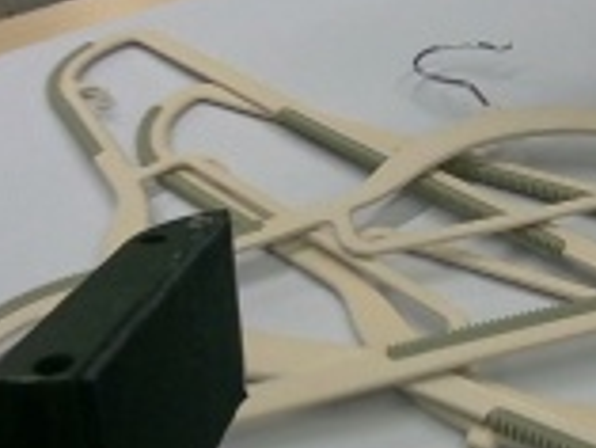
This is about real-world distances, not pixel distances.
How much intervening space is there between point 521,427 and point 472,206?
0.11 meters

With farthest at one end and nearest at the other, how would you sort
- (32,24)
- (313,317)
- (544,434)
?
(32,24) → (313,317) → (544,434)

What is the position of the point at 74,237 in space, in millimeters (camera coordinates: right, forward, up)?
(-79, 325, -5)

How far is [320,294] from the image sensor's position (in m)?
0.28

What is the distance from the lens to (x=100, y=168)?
35.9 cm

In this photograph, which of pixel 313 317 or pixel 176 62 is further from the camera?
pixel 176 62

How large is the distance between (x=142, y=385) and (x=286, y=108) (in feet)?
1.01

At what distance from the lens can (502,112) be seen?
1.191 ft

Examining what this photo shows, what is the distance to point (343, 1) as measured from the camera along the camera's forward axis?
0.49 metres

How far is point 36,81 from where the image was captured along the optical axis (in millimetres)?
432

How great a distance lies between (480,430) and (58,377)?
0.18m

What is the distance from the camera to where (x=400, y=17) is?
1.541 feet

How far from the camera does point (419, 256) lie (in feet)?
0.97

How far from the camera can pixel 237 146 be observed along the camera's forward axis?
0.37m

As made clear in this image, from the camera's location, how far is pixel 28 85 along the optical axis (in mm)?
430

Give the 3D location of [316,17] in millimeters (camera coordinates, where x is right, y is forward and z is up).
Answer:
(12, 476, 118)

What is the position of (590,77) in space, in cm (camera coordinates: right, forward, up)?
(14.7, 39.6, 7.4)

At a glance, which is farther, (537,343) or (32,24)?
(32,24)

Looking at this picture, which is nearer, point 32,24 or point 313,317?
point 313,317

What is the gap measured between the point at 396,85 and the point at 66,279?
0.592ft

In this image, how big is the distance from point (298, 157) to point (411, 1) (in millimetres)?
180

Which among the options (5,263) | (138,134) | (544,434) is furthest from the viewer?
(138,134)

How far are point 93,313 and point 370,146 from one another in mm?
277
